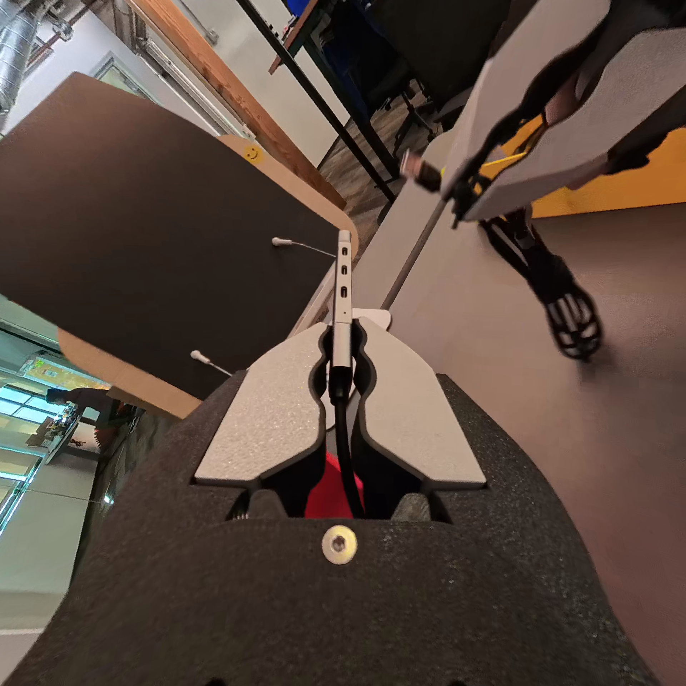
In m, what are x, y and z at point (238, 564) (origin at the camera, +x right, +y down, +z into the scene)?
(-0.017, 0.036, 0.047)

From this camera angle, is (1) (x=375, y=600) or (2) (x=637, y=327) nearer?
(1) (x=375, y=600)

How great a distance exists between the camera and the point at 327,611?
0.042 metres

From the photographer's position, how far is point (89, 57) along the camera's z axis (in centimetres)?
278.6

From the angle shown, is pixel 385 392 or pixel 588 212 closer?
pixel 385 392

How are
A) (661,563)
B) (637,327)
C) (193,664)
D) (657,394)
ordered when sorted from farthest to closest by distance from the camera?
(637,327)
(657,394)
(661,563)
(193,664)

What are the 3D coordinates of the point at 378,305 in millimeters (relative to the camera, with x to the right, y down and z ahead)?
(64, -69, 525)

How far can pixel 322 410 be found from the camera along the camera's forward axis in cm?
8.0

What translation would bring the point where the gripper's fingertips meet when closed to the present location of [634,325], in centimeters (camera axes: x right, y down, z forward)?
(25.6, -0.7, 10.9)

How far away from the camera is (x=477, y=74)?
1121mm

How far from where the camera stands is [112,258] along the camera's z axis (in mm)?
333

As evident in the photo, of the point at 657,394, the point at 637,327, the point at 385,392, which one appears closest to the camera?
the point at 385,392

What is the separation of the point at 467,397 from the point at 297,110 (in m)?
5.919

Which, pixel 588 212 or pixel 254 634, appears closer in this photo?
pixel 254 634

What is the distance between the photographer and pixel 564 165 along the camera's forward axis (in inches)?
4.78

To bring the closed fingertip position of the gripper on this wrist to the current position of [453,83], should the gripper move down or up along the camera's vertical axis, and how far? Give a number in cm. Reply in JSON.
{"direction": "up", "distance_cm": 99.3}

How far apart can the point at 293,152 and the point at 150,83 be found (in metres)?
1.926

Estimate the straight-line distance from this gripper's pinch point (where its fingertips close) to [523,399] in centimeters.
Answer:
23.3

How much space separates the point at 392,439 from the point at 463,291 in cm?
38.1

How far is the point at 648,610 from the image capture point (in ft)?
0.570

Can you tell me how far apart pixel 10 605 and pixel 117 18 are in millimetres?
5237

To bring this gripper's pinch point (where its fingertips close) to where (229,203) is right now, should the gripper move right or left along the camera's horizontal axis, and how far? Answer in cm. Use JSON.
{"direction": "left", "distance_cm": 14.4}

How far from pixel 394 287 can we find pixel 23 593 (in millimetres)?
3631

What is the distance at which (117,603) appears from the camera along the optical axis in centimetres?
4.3

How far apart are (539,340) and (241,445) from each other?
1.070 ft

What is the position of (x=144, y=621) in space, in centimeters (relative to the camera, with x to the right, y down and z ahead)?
(-2.8, 4.0, 4.1)

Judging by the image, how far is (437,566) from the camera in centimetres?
4.7
